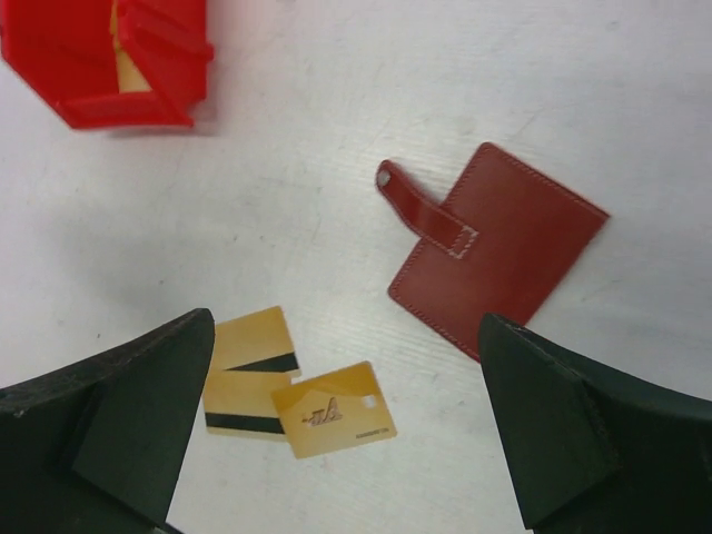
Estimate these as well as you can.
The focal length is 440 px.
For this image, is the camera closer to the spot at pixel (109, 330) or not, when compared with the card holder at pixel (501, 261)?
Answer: Nope.
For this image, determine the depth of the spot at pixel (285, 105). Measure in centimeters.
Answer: Roughly 30.1 cm.
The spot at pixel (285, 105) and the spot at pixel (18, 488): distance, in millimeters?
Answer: Roughly 277 mm.
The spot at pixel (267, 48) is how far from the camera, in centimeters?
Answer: Roughly 30.2 cm.
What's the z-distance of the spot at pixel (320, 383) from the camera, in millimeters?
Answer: Roughly 309 mm.
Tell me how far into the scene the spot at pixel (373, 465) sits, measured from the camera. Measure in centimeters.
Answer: Roughly 29.9 cm.
